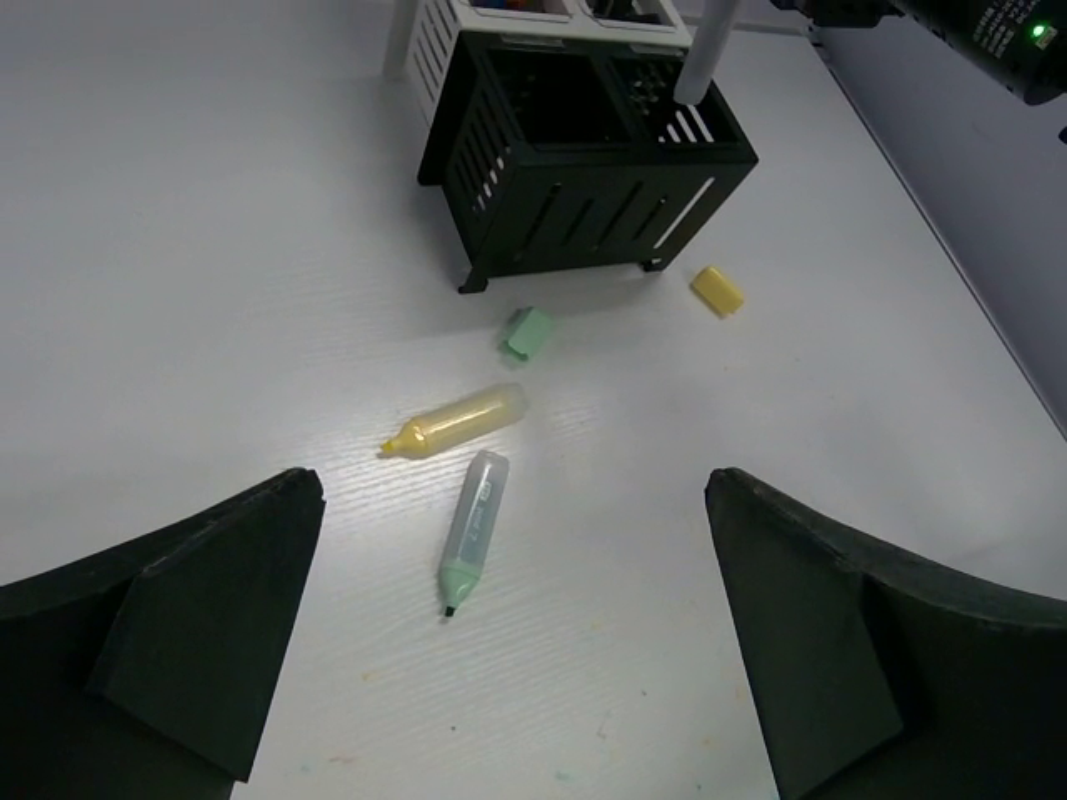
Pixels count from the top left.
Query: If you cropped rows off the top of the photo one at a time, which of the yellow marker at pixel (450, 422) or the yellow cap at pixel (717, 290) would disappear first?
A. the yellow marker
B. the yellow cap
Result: B. the yellow cap
Query: Which one, the yellow marker at pixel (450, 422) or the yellow cap at pixel (717, 290), is not the rightmost of the two?
A. the yellow cap
B. the yellow marker
Result: B. the yellow marker
Query: If the camera were pointing due south, would the green cap at pixel (527, 332) be west or east of the yellow cap at pixel (717, 290)?
A. east
B. west
Result: A. east
